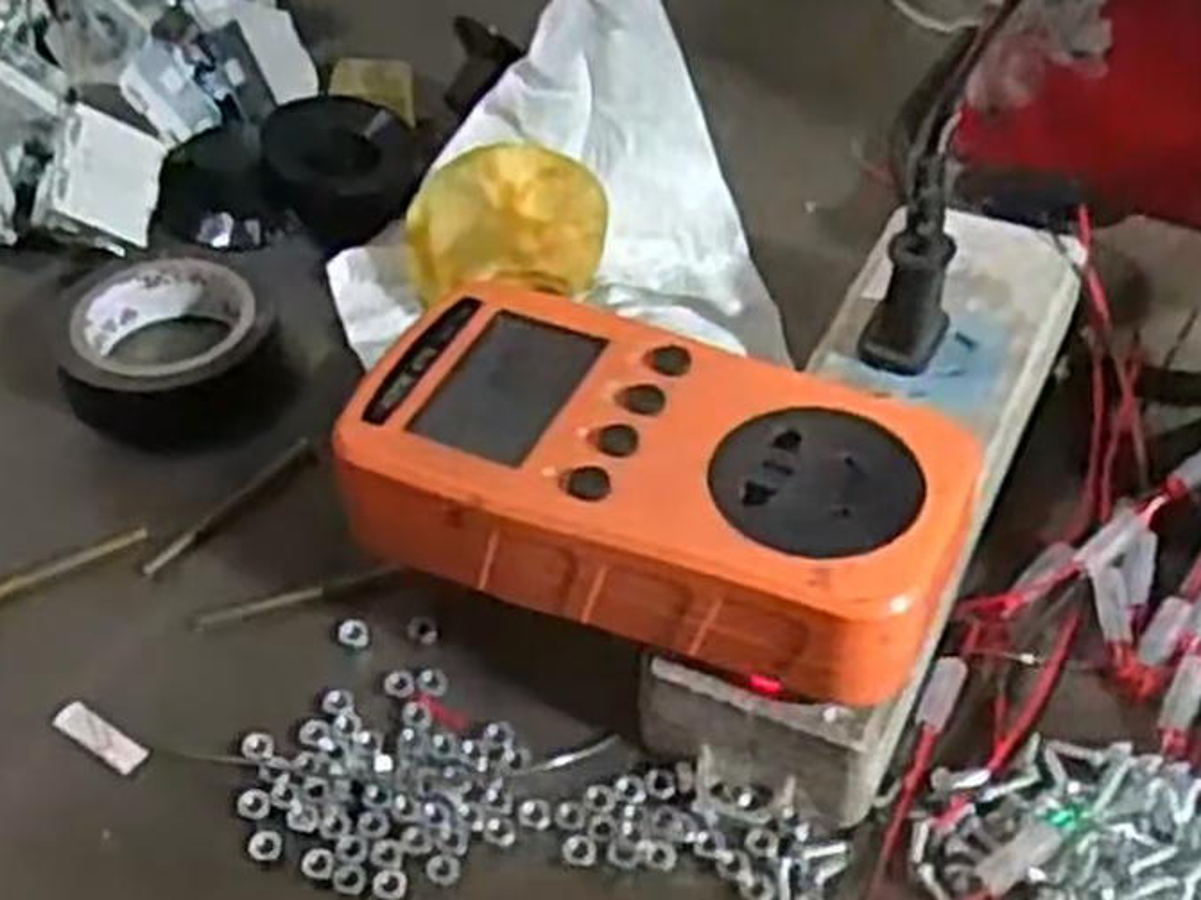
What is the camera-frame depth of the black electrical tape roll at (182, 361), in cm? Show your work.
Edge pixels: (55, 350), (281, 350)
Real size parallel to the image plane ≈ 6.3 cm
Size in pixels = 281 - 55 = 226 px
Focal length ≈ 1430 px
Depth = focal length · real size / size in pixels = 1430 · 6.3 / 226 = 39.9 cm
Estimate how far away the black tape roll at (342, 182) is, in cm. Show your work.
Edge pixels: (261, 162), (424, 162)
Real size parallel to the image plane ≈ 5.1 cm
Size in pixels = 424 - 261 = 163 px
Depth = focal length · real size / size in pixels = 1430 · 5.1 / 163 = 44.7 cm
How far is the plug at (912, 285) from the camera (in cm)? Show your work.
Edge pixels: (943, 198), (888, 371)
Real size parallel to the image plane ≈ 4.4 cm
Size in pixels = √((943 - 888)² + (371 - 198)²) = 182 px
Depth = focal length · real size / size in pixels = 1430 · 4.4 / 182 = 34.6 cm
